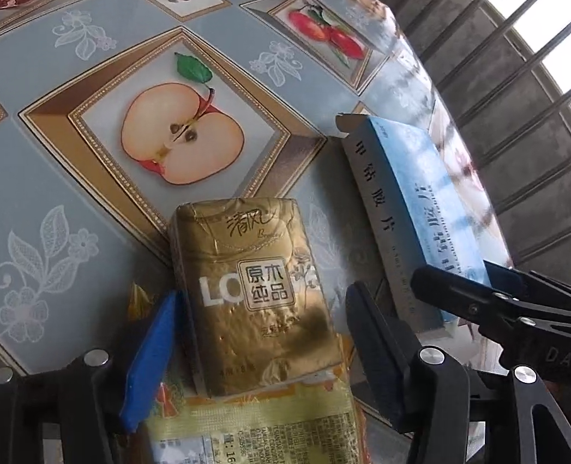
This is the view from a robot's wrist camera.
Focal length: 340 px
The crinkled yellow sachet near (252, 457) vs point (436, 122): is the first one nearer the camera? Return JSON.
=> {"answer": true}
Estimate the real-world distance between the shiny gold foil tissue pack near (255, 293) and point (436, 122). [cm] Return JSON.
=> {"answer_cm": 30}
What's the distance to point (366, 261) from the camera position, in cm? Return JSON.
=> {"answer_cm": 19}
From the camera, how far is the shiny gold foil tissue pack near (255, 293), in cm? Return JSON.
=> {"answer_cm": 11}
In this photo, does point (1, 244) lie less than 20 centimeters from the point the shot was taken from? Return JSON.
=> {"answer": true}
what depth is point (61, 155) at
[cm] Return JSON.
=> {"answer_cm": 13}
